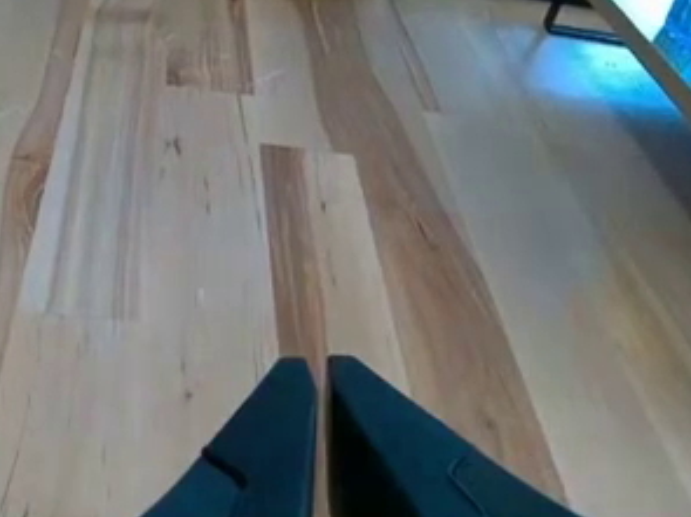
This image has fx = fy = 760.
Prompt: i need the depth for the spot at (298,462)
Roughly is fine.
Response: Approximately 0.07 meters.

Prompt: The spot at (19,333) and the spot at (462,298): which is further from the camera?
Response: The spot at (462,298).

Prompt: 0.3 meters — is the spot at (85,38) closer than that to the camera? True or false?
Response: False.

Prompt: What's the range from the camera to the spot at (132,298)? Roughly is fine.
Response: Approximately 0.25 meters.

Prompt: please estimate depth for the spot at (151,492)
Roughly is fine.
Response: Approximately 0.21 meters.

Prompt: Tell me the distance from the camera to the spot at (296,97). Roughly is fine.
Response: Approximately 0.38 meters.

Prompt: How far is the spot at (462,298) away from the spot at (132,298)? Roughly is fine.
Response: Approximately 0.13 meters.

